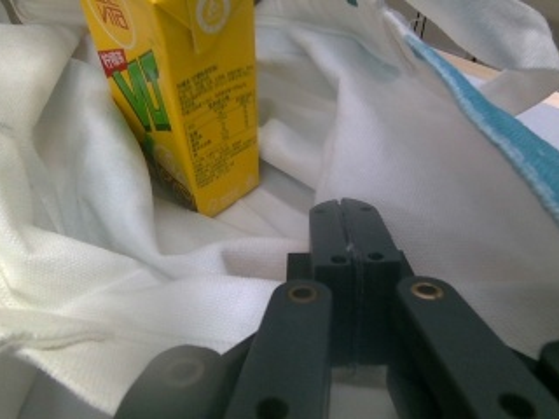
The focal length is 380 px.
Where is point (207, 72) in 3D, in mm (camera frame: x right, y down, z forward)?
(-28, -53, 149)

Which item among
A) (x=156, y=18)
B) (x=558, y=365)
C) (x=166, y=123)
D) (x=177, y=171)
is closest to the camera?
(x=558, y=365)

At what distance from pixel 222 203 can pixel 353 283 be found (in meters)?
0.131

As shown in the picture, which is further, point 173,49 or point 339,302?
point 173,49

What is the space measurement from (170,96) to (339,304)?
0.105m

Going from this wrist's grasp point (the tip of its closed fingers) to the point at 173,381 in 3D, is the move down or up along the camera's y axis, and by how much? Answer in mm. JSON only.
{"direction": "down", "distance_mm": 18}

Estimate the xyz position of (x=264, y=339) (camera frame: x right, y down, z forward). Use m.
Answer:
(-0.002, 0.020, 0.059)

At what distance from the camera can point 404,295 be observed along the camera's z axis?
67mm

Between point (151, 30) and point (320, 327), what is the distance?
119 millimetres

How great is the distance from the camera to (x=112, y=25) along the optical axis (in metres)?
0.157

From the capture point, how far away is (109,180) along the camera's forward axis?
0.163 m

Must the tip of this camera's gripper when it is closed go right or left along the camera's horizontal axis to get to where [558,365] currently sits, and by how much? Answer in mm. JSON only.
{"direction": "right", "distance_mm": 23}

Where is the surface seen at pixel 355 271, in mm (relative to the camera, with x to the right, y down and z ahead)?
(16, 13, 81)

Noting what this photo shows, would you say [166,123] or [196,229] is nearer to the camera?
[166,123]

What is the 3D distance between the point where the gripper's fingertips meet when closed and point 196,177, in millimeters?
88

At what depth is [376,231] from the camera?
9.1 cm

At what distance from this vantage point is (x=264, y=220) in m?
0.202

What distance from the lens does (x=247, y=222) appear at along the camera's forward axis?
20.1 centimetres

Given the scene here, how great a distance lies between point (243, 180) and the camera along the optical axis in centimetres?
20.2

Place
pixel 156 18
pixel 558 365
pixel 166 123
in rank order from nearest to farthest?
1. pixel 558 365
2. pixel 156 18
3. pixel 166 123

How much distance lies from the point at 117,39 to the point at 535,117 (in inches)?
11.17

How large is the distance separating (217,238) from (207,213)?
0.017 m

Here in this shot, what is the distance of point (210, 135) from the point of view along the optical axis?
0.168m

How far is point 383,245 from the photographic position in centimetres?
8.4

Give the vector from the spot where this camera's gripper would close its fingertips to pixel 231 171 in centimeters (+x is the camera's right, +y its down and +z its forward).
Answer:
(-4.0, -2.5, 8.0)

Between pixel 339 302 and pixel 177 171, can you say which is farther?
pixel 177 171

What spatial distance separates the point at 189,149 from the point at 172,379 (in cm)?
12.2
